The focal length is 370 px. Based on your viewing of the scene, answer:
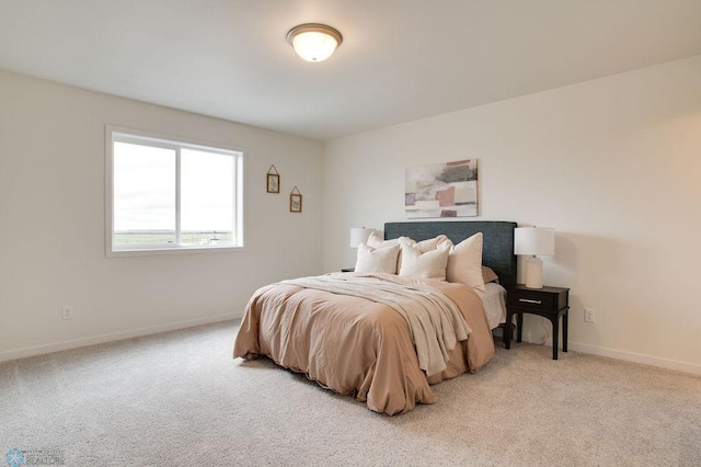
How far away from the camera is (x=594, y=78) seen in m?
3.33

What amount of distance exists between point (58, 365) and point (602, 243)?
4.77 m

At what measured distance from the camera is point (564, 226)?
11.6 ft

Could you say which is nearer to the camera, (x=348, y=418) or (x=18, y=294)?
(x=348, y=418)

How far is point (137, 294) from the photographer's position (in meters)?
3.96

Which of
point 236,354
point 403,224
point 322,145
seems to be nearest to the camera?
point 236,354

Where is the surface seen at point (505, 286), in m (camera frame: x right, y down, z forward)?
(1.53, 0.52, 3.67)

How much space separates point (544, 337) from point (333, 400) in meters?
2.35

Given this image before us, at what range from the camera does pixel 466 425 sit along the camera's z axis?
212 cm

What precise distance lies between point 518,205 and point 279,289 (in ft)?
8.37

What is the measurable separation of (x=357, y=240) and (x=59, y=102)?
11.1 feet

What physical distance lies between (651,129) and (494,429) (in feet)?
9.15

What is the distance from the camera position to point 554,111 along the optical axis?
358cm

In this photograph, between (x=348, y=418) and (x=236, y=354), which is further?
(x=236, y=354)

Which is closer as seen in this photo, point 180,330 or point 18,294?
point 18,294

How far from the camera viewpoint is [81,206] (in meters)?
3.58

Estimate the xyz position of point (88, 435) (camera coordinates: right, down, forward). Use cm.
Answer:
(-142, 110, 202)

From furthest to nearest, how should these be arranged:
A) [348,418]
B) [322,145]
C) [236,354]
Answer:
[322,145] > [236,354] > [348,418]

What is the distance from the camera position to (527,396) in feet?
8.21

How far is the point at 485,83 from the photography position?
136 inches

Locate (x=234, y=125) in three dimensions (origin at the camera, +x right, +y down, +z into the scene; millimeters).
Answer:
(-1472, -1374, 4746)

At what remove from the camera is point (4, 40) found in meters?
2.65

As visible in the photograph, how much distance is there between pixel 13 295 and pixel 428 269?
12.1ft
